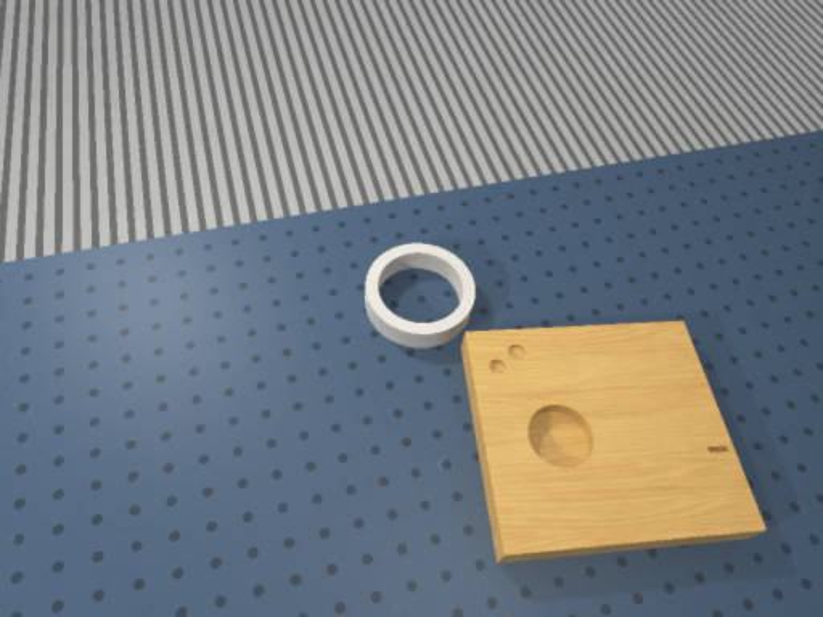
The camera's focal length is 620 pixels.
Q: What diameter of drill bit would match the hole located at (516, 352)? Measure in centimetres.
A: 1.4
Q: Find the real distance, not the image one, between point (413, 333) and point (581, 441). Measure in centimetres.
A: 15.9
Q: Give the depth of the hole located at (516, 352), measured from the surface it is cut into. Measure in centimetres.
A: 0.4
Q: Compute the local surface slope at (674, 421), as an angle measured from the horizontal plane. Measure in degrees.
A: 0
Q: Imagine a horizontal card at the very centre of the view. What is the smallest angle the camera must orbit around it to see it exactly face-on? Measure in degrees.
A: 33
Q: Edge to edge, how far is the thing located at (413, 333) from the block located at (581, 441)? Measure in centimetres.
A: 1.1
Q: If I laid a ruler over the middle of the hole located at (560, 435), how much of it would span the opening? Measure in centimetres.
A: 5.2
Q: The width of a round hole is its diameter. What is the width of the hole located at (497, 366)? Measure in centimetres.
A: 1.3
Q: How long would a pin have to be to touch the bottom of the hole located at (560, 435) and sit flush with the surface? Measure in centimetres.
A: 1.3
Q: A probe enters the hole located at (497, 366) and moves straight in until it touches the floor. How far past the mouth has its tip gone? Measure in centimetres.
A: 0.5
